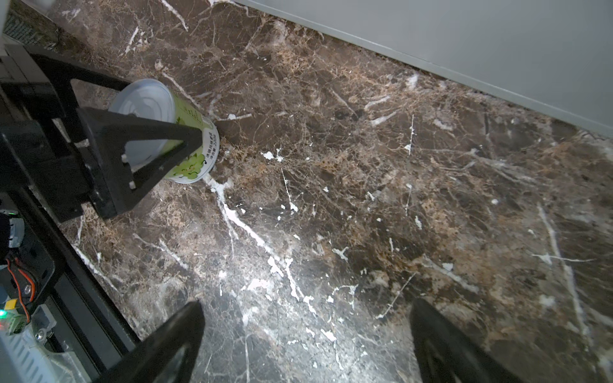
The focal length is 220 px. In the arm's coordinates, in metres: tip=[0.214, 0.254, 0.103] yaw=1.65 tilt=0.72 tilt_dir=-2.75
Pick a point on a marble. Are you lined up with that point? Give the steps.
Marble: at (388, 188)
Going straight down, the gripper lands at: (331, 276)
Offset right in the picture ≈ 0.051 m
Offset up in the picture ≈ 0.068 m
Picture right, in the arm's axes = (cos(yaw), sin(yaw)) = (cos(1.65), sin(1.65)) = (-0.079, 0.997)
Picture up, in the arm's axes = (-sin(yaw), cos(yaw)) = (-0.997, -0.079)
Move = offset right × picture right + offset up × picture up = 0.051 × (-0.079, 0.997) + 0.068 × (-0.997, -0.079) = (-0.072, 0.045) m
New position = tip + move = (0.214, 0.254) + (-0.072, 0.045) = (0.142, 0.299) m
Distance to move = √((-0.072)² + 0.045²) = 0.085 m
Lined up (within 0.02 m)? 0.085 ≥ 0.02, so no
